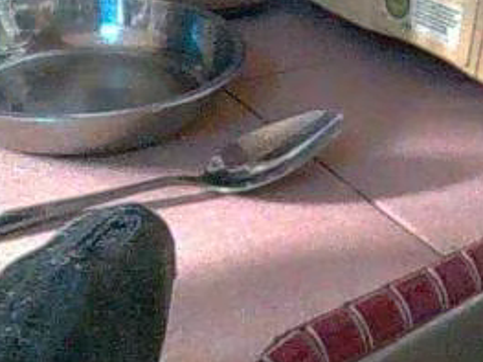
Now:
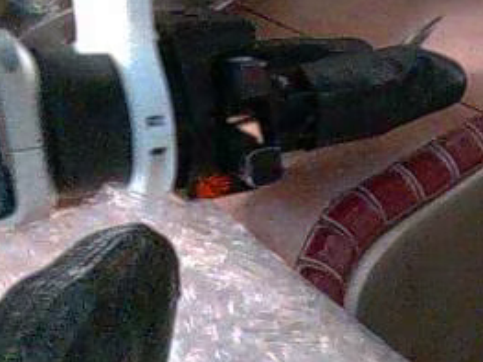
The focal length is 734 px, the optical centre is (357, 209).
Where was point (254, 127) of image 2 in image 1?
moved
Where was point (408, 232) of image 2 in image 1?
out of view
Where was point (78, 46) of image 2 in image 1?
moved
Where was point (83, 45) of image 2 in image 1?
moved
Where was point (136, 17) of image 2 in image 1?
moved
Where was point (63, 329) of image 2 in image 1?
on the gripper
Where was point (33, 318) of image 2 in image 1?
on the gripper
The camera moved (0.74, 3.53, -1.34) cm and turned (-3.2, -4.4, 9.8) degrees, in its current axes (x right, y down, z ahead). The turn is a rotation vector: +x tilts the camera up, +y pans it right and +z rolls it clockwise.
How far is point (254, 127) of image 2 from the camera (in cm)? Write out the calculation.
Same point in image 1: it moved, so can't triangulate
Depth by eye ~ 23.5 cm
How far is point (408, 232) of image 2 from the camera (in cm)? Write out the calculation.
Same point in image 1: out of view, so can't triangulate
Depth by eye ~ 27.7 cm
